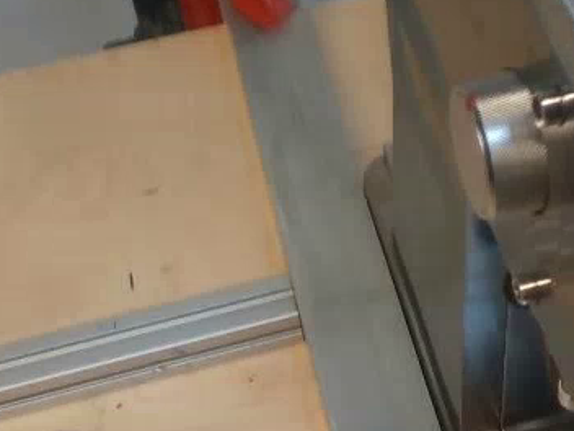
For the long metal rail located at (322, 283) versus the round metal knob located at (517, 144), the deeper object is the long metal rail.
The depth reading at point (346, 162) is 0.57 metres.
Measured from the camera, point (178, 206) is 0.64 metres away.
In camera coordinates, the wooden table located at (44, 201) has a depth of 0.65 metres.
